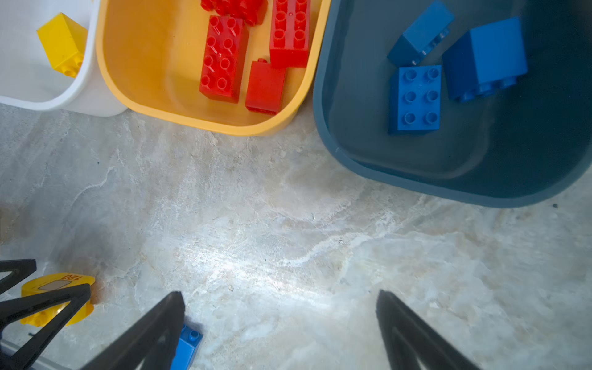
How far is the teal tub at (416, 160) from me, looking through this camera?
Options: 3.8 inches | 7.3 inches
7.3 inches
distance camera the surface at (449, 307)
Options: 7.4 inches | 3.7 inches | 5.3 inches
7.4 inches
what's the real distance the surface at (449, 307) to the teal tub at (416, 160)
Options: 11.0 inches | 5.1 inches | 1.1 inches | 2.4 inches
5.1 inches
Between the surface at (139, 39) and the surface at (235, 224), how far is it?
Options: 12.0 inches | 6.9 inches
6.9 inches
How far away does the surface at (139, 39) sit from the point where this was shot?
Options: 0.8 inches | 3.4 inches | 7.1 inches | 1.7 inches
7.1 inches
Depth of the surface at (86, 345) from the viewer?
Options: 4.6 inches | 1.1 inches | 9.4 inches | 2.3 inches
9.4 inches
